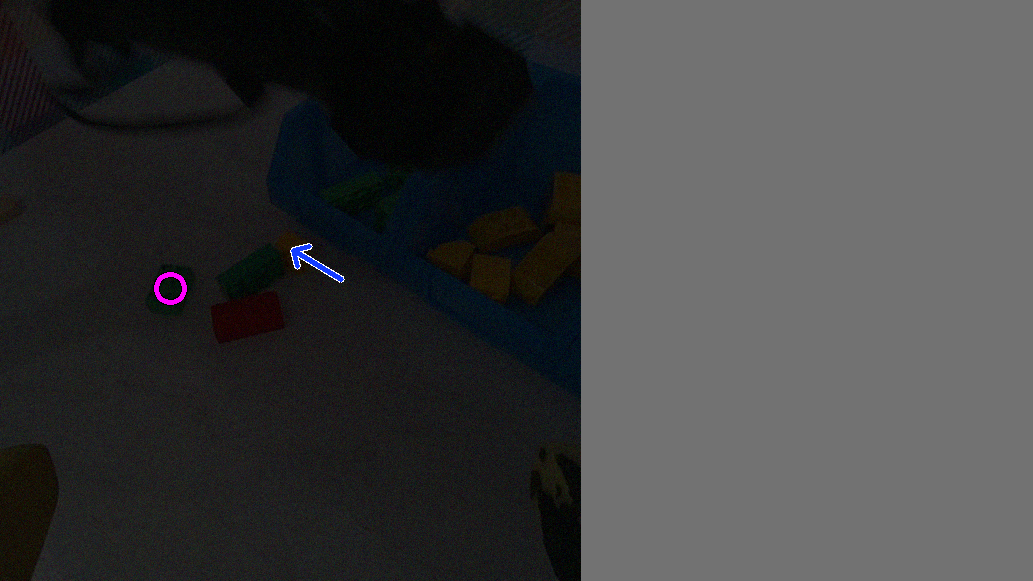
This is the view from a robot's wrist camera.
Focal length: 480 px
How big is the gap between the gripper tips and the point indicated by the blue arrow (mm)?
Approximately 374 mm

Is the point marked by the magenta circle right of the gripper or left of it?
Left

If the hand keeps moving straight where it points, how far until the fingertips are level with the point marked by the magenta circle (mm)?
Approximately 348 mm

